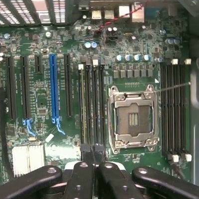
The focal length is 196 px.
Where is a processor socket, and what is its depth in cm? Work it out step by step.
Location: (133, 120)
Edge pixels: (132, 91), (134, 147)
Apparent size = sqrt((134 - 132)**2 + (147 - 91)**2) = 56 px
Real size ~ 8.3 cm
Depth = focal length * real size / apparent size = 196 * 8.3 / 56 = 29.1 cm
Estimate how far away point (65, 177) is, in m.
0.101
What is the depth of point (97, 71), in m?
0.287
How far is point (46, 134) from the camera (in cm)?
28.7
